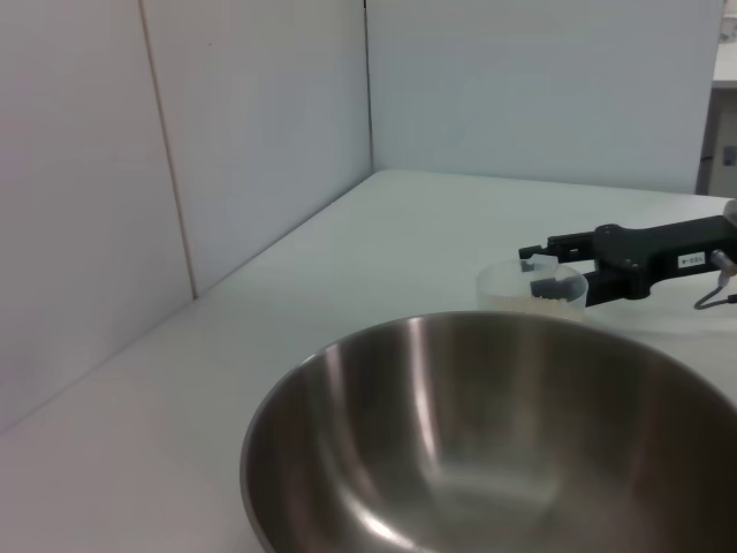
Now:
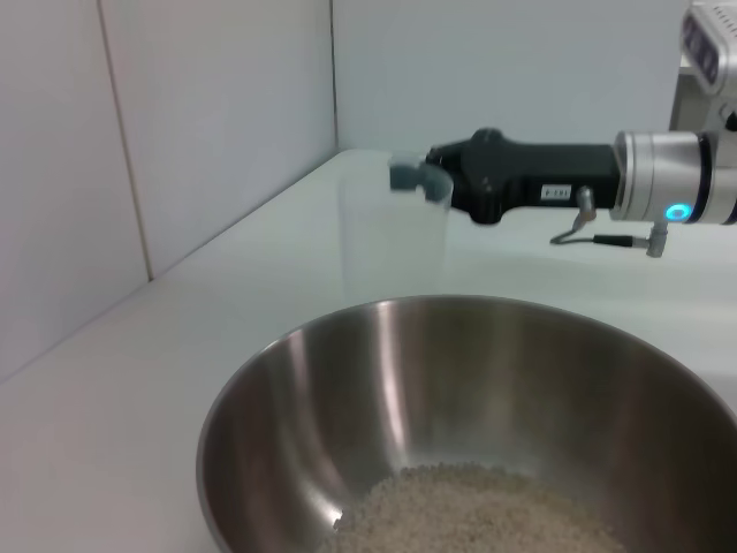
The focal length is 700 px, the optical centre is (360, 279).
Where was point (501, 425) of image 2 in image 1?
[529, 438]
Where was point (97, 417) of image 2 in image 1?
[146, 427]
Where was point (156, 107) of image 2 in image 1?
[201, 135]
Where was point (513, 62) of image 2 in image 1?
[543, 85]
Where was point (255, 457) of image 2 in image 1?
[294, 464]
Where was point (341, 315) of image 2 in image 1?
[374, 331]
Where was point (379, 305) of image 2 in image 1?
[410, 321]
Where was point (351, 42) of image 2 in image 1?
[386, 67]
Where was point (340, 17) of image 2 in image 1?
[374, 45]
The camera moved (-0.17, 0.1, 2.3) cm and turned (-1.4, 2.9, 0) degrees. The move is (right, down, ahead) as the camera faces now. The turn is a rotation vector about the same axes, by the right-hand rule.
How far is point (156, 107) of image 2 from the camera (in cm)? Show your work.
In image 1: (201, 135)
Lens distortion: small
Corrected for the turn = (201, 135) rotated by (1.4, -2.9, 0) degrees = (162, 115)
Parallax in y = 115 - 107 = 8 px, too small to triangulate
Depth by eye ≈ 56.4 cm
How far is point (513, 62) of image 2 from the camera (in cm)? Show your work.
In image 1: (543, 85)
Lens distortion: small
Corrected for the turn = (543, 85) rotated by (1.4, -2.9, 0) degrees = (507, 69)
Parallax in y = 69 - 62 = 7 px, too small to triangulate
Depth by eye ≈ 77.7 cm
